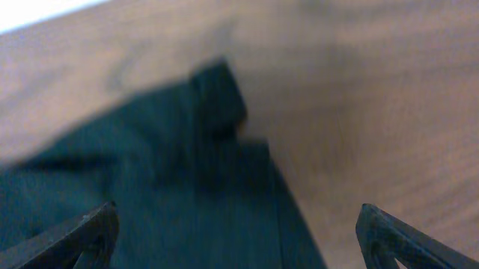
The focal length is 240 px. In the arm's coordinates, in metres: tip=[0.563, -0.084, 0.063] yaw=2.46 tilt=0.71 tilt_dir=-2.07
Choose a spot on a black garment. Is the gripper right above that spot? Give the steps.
Black garment: pixel (157, 158)
Where the gripper would land: (253, 213)
Error right in the image ~ -0.069 m
Error up in the image ~ 0.038 m
Image right, in the arm's axes = (cos(yaw), sin(yaw)) = (cos(2.46), sin(2.46)) = (-0.777, 0.630)
Image up, in the arm's axes = (-sin(yaw), cos(yaw)) = (-0.630, -0.777)
Move = error right * image right + error up * image up = -0.069 * (-0.777, 0.630) + 0.038 * (-0.630, -0.777) = (0.030, -0.073) m
Goal = tip + move = (0.563, -0.084) + (0.030, -0.073) = (0.593, -0.157) m
Length of the move = sqrt(0.030**2 + (-0.073)**2) = 0.079 m
Lined up (within 0.02 m)? 0.079 >= 0.02, so no
